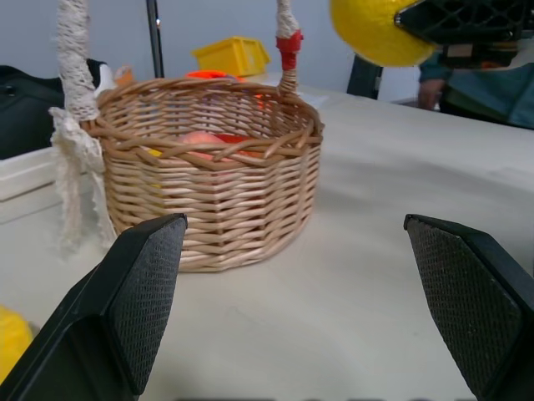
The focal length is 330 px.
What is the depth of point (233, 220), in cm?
23.2
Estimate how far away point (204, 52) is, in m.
0.759
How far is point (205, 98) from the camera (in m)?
0.357
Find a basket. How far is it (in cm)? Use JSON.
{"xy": [218, 192], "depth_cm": 21.6}
